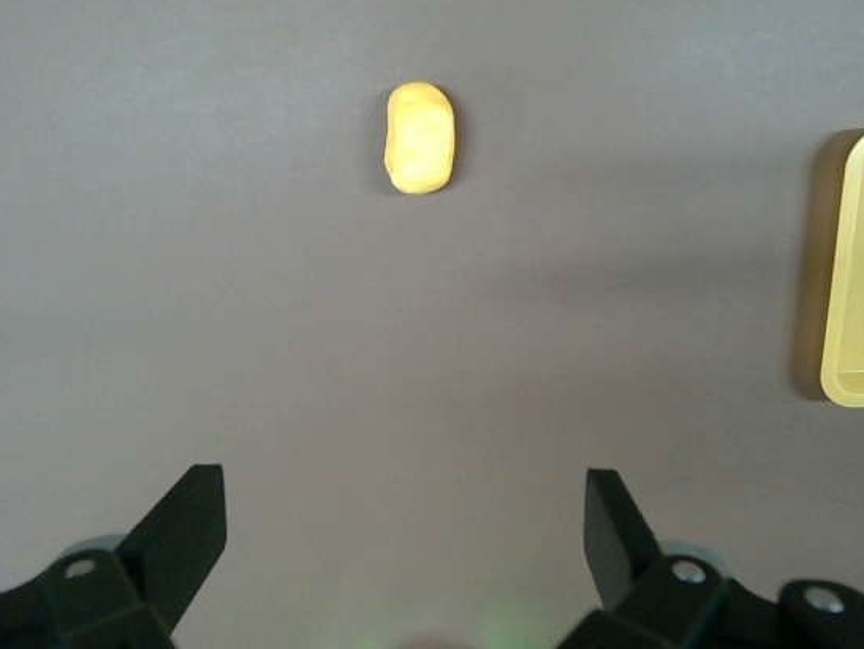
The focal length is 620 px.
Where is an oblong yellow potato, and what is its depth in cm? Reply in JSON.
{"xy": [420, 114], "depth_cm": 48.8}
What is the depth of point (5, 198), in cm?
56.6
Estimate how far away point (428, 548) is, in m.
0.634
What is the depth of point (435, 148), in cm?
49.4
